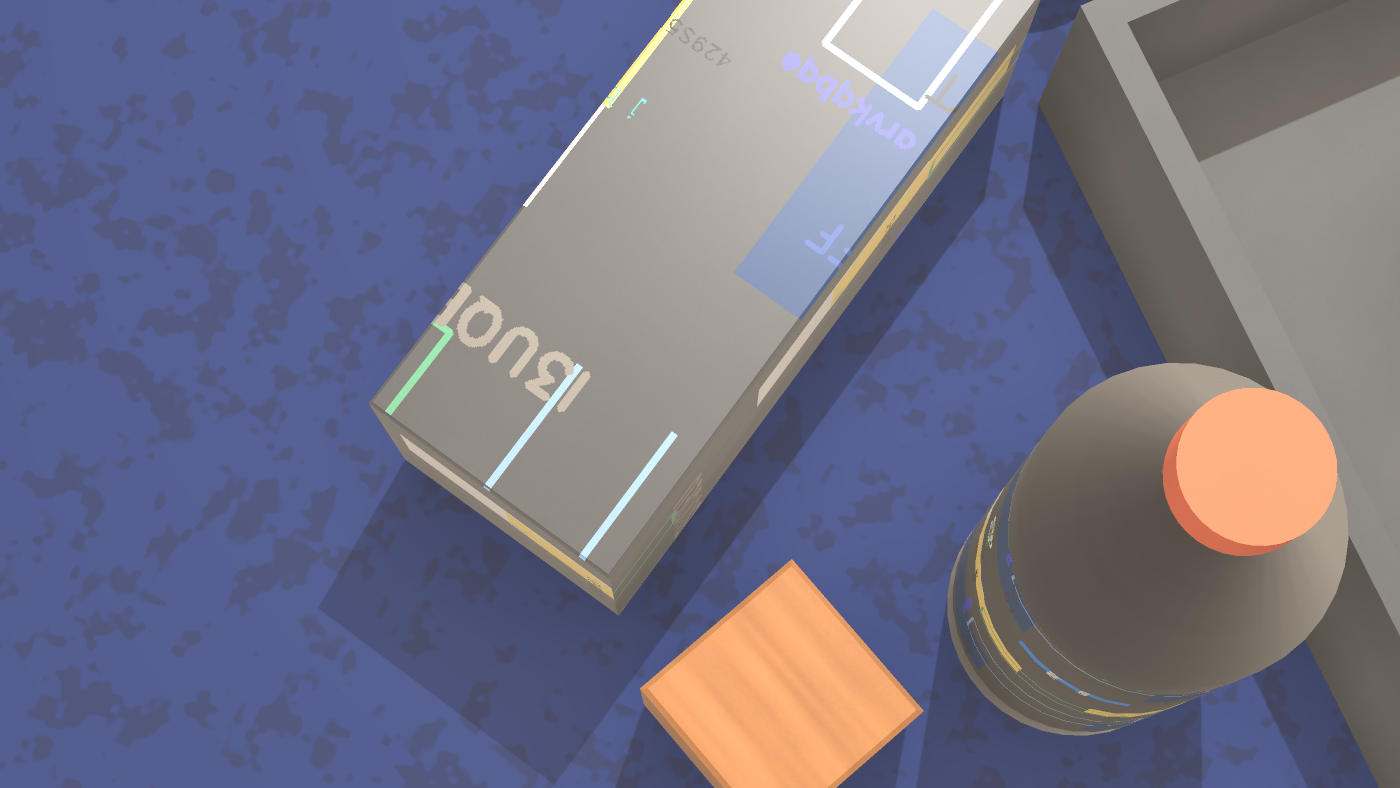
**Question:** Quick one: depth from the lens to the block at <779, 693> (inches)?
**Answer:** 23.1 in.

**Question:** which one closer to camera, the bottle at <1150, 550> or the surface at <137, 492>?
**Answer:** The bottle at <1150, 550>.

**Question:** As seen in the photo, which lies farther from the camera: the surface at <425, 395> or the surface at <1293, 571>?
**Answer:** The surface at <425, 395>.

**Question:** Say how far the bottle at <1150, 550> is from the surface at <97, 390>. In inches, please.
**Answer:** 12.8 in.

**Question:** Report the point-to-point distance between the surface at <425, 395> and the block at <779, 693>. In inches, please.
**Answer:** 4.6 in.

